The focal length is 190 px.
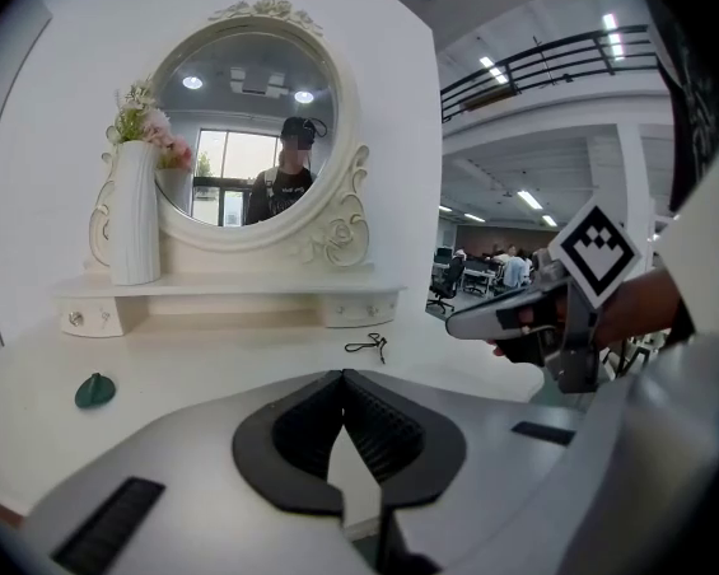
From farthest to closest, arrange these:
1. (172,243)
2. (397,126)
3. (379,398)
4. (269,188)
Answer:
1. (397,126)
2. (269,188)
3. (172,243)
4. (379,398)

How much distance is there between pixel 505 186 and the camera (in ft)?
11.552

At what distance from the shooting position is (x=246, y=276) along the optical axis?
0.343 m

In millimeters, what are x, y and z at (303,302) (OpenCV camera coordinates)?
(-131, 35, 436)

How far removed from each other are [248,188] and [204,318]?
295mm

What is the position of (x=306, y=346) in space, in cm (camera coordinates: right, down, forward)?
(-8.8, 9.9, 30.4)

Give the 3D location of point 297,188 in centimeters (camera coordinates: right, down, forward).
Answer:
(-13.9, -22.6, 39.3)

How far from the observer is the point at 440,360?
0.309 meters

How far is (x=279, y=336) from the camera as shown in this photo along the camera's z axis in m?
0.319

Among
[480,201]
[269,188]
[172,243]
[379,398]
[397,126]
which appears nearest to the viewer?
[379,398]

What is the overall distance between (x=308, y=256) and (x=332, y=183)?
177mm

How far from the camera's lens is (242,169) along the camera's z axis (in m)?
0.334

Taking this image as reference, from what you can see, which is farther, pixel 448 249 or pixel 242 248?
pixel 448 249

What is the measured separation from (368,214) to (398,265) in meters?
0.192

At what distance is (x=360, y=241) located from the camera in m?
0.479

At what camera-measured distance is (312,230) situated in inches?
16.41

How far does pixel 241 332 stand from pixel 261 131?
441 millimetres

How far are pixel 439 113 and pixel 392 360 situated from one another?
0.853m

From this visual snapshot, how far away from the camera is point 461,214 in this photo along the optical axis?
446.2 centimetres

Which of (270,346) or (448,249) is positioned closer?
(270,346)

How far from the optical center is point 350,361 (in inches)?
11.02

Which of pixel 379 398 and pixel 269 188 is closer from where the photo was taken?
pixel 379 398

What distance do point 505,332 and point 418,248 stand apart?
506 millimetres
